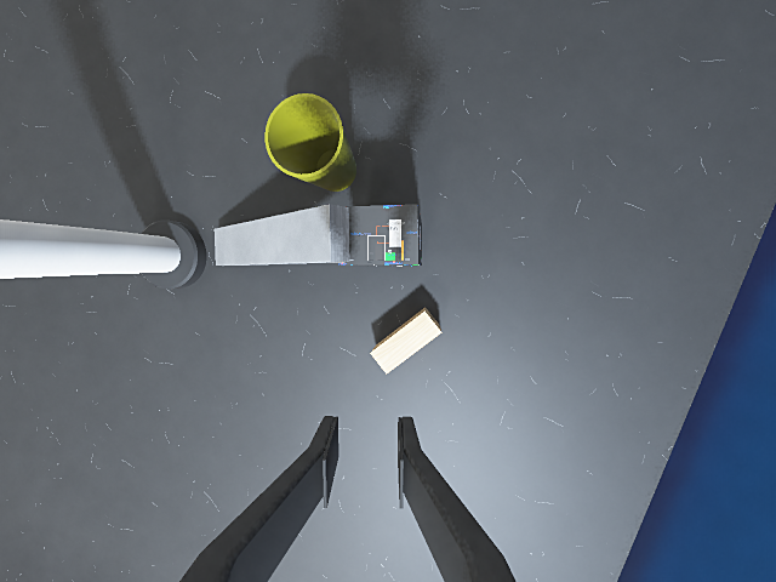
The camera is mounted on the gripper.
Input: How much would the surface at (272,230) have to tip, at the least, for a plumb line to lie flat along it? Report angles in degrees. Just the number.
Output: 57
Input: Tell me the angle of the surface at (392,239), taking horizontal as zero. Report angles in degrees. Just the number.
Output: 0
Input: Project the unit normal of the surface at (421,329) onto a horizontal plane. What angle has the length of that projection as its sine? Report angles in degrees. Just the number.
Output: 0
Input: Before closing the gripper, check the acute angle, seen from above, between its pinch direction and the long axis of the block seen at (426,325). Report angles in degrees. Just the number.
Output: 39
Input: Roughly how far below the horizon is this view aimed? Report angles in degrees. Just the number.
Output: 82
